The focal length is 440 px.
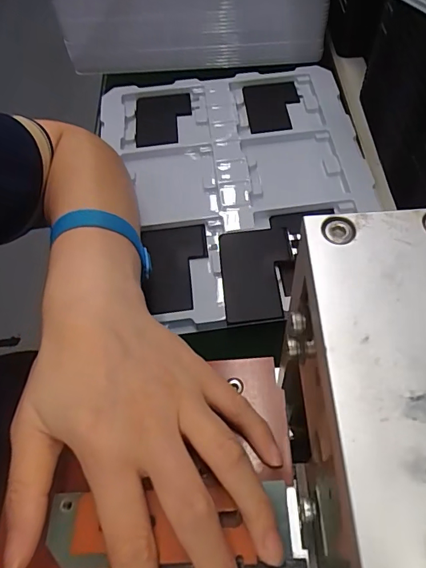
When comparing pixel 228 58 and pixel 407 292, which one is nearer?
pixel 407 292

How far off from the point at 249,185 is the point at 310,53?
0.259 m

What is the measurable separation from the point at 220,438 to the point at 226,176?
303mm

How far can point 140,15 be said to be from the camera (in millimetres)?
518

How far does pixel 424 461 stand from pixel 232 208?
0.345 meters

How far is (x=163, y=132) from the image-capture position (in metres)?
0.481

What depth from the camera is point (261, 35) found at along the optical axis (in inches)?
20.09

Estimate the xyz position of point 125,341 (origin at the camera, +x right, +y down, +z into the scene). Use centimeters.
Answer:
(-4.4, 2.8, 22.9)

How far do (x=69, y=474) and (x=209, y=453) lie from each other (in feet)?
0.236

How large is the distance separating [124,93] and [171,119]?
0.071 meters

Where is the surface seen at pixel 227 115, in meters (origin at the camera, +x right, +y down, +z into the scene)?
(0.017, -0.194, 0.487)

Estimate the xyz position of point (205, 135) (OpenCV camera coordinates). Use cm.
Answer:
(-0.8, -16.6, 47.6)

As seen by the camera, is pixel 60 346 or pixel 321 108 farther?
pixel 321 108

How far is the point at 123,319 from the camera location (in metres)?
0.235

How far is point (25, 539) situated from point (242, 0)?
0.559 meters

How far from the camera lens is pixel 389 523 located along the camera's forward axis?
0.301 feet

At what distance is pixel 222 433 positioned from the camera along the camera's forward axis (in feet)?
0.662

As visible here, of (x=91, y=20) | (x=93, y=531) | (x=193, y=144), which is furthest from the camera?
(x=91, y=20)

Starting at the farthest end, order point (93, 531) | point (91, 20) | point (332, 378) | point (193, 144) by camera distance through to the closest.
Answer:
point (91, 20), point (193, 144), point (93, 531), point (332, 378)

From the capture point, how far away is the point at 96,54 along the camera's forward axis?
0.552 meters

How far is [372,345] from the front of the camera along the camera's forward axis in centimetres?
10.8

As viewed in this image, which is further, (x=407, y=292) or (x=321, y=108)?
(x=321, y=108)

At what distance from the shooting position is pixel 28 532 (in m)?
0.195
